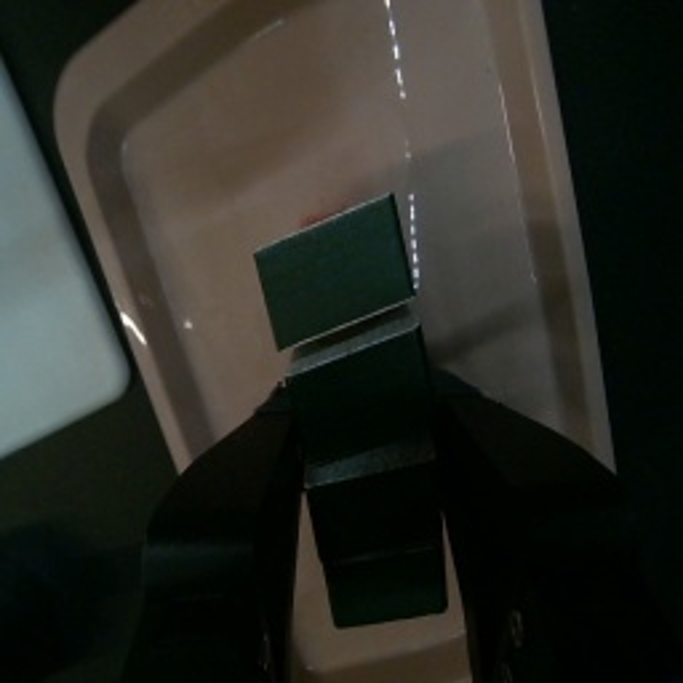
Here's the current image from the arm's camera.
A ruler laid along the dark green sushi roll near column 342, row 284 would read about 3.4 cm.
Of the pink tray near column 198, row 161 and the dark green sushi roll near column 342, row 284, the camera is closer to the dark green sushi roll.
